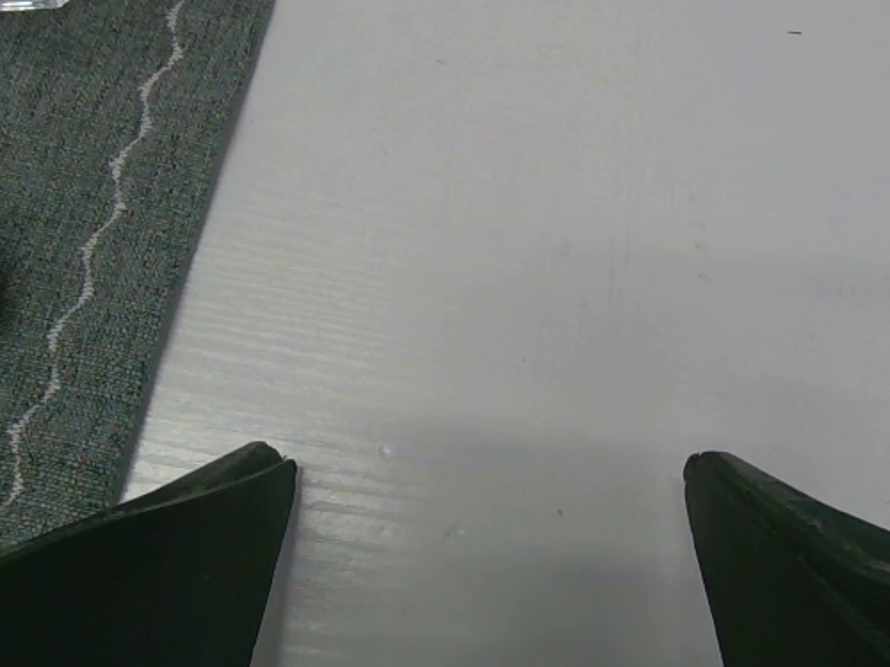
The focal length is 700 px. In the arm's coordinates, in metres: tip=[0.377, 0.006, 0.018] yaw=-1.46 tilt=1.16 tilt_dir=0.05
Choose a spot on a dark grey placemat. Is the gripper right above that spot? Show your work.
Dark grey placemat: at (120, 82)
Spot straight below the gripper: (480, 472)
Gap right in the image ≈ -0.092 m
Gap up in the image ≈ 0.096 m
Image right, in the arm's axes = (cos(yaw), sin(yaw)) = (cos(-1.46), sin(-1.46)) = (0.111, -0.994)
Image up, in the arm's axes = (-sin(yaw), cos(yaw)) = (0.994, 0.111)
Move = gap right × image right + gap up × image up = -0.092 × (0.111, -0.994) + 0.096 × (0.994, 0.111) = (0.085, 0.102) m
Target = tip + move = (0.377, 0.006) + (0.085, 0.102) = (0.462, 0.108) m
Distance to move = √(0.085² + 0.102²) = 0.133 m
Lined up (within 0.02 m)? 0.133 ≥ 0.02, so no
